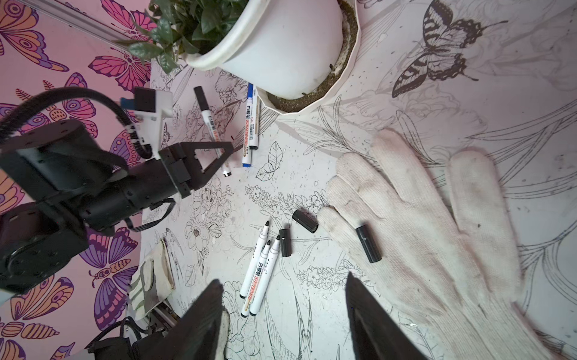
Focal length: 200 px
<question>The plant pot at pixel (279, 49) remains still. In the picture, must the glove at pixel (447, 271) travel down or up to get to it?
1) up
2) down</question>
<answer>1) up</answer>
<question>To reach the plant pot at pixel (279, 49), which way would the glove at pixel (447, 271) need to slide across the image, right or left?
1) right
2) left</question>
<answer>2) left</answer>
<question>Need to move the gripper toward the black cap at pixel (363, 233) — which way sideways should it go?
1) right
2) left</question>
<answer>1) right</answer>
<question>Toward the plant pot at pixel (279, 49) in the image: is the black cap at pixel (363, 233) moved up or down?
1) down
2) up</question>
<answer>2) up</answer>
